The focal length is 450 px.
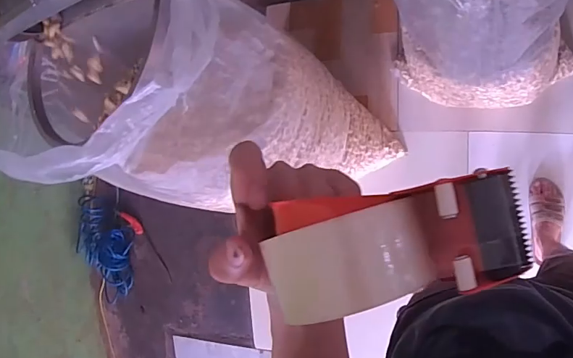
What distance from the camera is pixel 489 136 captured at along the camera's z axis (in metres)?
1.338

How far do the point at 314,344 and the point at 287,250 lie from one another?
14.9cm

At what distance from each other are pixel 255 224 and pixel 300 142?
29.15 inches

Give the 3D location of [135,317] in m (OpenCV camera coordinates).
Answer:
(-0.810, 0.670, 2.141)

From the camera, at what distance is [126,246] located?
209.1 cm

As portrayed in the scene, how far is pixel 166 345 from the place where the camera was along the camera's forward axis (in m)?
2.031

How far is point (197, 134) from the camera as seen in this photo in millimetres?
857

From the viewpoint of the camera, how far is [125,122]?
0.522 m

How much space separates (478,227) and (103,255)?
2.202 m

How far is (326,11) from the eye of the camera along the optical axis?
5.199ft

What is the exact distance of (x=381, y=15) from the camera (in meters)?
1.451

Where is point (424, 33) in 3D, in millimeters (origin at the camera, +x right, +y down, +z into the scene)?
(305, -346, 972)

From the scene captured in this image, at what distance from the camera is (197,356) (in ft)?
6.414

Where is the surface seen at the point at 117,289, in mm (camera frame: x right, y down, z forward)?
(-899, 528, 2149)

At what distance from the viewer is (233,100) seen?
800 mm
